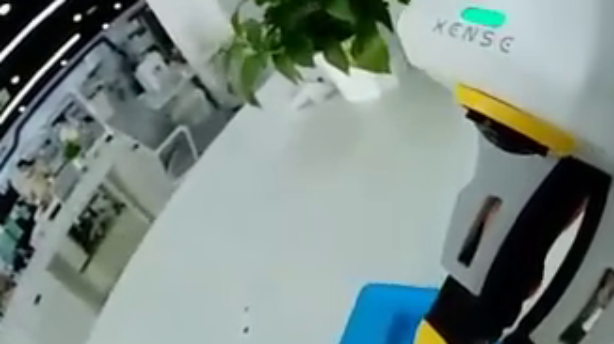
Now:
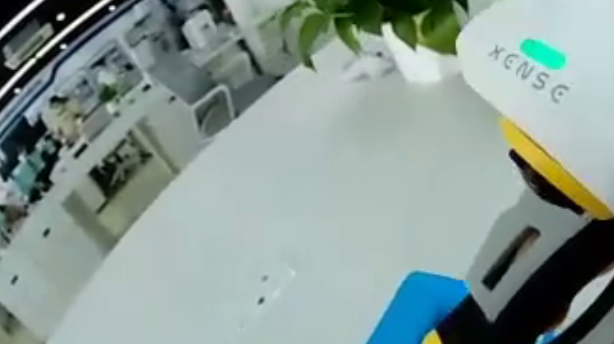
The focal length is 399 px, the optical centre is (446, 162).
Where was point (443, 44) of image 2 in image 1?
[375, 62]
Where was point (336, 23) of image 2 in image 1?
[273, 58]
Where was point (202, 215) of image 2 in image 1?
[180, 259]
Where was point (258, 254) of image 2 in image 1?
[236, 288]
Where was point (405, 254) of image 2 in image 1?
[361, 267]
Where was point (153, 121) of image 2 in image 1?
[121, 171]
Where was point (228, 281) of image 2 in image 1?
[213, 317]
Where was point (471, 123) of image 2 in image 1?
[410, 134]
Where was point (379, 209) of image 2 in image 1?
[336, 230]
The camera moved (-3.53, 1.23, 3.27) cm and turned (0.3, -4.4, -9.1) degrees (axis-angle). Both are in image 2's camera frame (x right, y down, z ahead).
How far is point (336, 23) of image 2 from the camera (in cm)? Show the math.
In image 1: (273, 58)
Lens distortion: too large to triangulate
Depth: about 59.3 cm
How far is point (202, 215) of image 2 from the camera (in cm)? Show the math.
In image 1: (180, 259)
Lens distortion: too large to triangulate
Depth: about 59.3 cm
